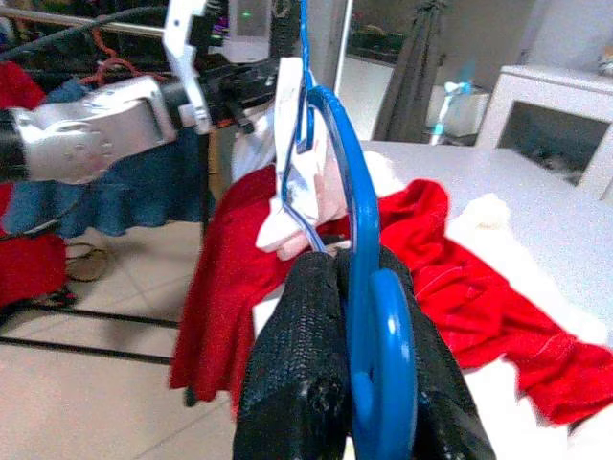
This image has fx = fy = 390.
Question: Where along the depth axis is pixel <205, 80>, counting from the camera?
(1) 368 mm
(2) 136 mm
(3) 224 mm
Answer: 1

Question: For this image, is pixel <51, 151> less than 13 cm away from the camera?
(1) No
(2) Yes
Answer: 1

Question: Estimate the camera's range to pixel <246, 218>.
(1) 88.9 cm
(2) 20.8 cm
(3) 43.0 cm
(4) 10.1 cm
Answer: 3

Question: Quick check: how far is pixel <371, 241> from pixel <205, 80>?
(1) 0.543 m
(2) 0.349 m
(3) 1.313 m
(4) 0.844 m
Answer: 2

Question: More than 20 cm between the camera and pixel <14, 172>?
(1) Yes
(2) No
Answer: 1

